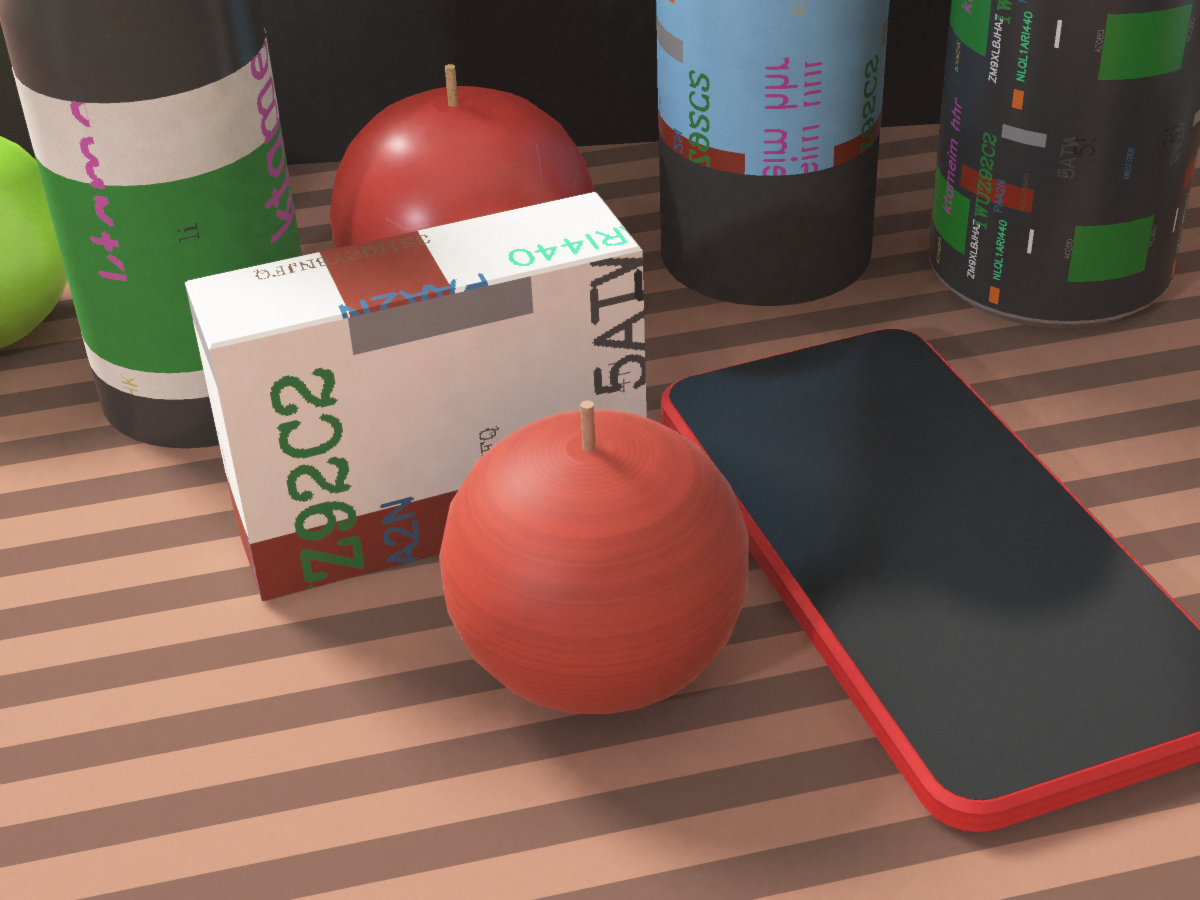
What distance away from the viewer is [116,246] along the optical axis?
0.39 m

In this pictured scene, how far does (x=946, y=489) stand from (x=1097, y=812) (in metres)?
0.09

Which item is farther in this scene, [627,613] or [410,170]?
[410,170]

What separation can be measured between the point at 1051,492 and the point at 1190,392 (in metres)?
0.07

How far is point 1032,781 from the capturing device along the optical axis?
322 mm

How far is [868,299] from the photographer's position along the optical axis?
471 millimetres

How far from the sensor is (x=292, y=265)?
1.191 feet

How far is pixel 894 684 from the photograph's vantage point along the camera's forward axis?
344mm

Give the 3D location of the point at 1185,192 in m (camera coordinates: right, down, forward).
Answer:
(0.150, -0.066, 0.443)

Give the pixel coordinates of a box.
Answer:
(407,375)

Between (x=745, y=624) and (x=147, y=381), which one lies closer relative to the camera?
(x=745, y=624)

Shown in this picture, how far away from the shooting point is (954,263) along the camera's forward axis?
46.0cm

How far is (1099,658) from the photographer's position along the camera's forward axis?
347 millimetres

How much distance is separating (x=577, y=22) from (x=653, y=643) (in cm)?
26.2

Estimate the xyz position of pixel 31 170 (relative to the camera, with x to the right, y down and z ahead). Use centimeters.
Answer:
(-14.7, -7.2, 44.7)

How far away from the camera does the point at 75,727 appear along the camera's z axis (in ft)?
1.16

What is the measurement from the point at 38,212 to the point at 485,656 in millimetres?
193

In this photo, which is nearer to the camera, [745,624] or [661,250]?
[745,624]
